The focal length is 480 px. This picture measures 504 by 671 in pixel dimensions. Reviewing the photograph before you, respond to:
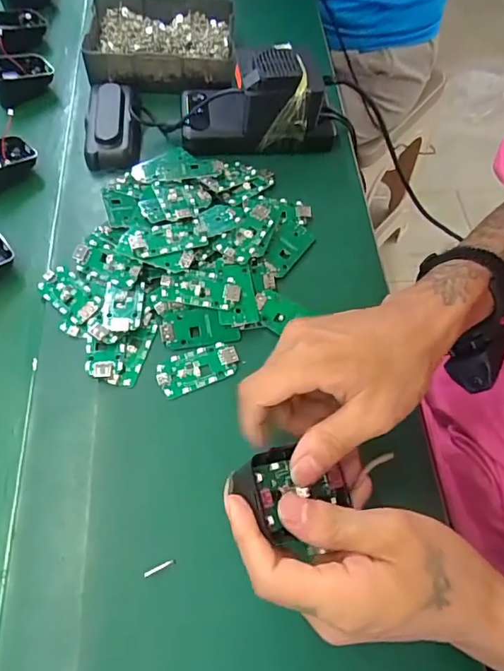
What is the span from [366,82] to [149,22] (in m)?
0.35

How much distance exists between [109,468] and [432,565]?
0.702 ft

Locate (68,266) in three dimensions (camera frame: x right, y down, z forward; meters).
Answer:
(-0.159, -0.060, 0.400)

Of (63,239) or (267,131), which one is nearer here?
(63,239)

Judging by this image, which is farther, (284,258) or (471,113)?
(471,113)

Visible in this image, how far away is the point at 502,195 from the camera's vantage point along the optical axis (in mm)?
1586

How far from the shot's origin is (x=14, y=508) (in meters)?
0.32

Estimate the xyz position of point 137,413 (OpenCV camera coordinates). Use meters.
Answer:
(-0.087, 0.058, 0.355)

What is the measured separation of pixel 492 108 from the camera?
158.9 cm

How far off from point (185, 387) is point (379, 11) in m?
0.61

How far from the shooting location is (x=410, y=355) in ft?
0.90

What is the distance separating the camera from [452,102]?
155.2cm

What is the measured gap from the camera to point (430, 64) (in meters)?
0.77

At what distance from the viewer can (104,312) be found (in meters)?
0.38

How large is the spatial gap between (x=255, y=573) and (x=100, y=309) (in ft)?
0.78

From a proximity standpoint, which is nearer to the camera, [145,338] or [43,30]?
[145,338]

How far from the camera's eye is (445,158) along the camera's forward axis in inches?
62.45

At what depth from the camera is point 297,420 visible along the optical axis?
30.7cm

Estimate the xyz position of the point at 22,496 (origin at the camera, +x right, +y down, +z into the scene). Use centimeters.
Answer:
(-15.8, 11.0, 32.2)

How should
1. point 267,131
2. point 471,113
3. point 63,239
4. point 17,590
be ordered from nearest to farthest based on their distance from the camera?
point 17,590 → point 63,239 → point 267,131 → point 471,113

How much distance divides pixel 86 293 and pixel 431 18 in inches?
26.34

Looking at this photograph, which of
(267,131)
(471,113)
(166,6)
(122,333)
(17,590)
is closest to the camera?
(17,590)

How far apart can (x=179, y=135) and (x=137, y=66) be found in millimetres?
89
